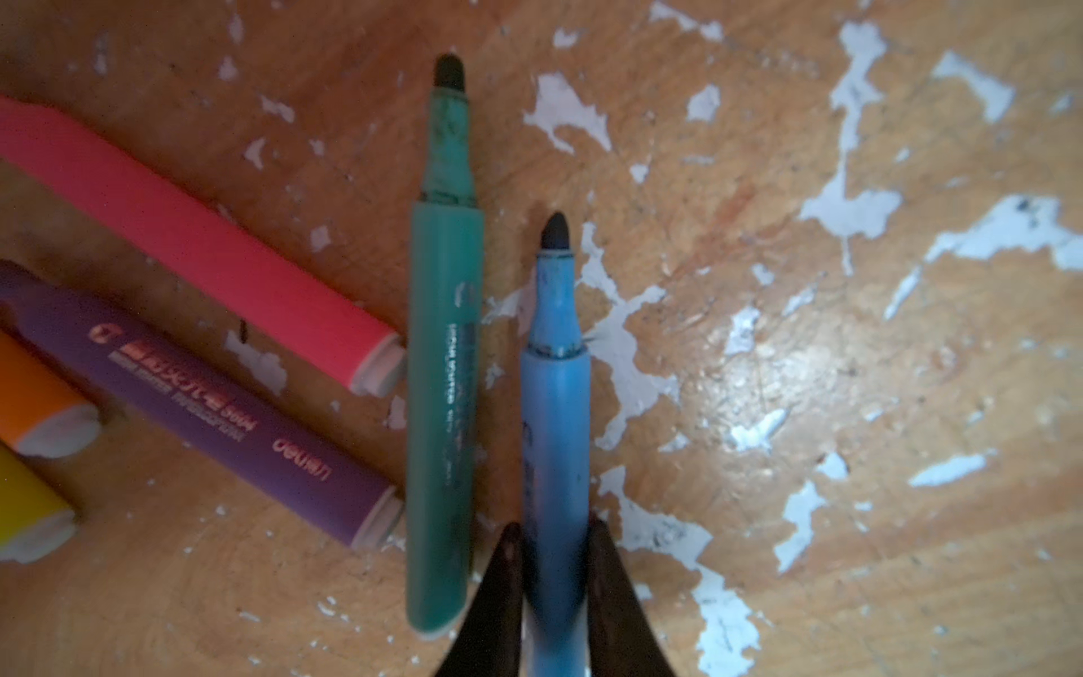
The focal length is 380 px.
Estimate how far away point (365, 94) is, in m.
0.083
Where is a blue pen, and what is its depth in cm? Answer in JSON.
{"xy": [554, 363], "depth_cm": 7.5}
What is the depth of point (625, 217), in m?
0.081
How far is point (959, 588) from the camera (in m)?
0.088
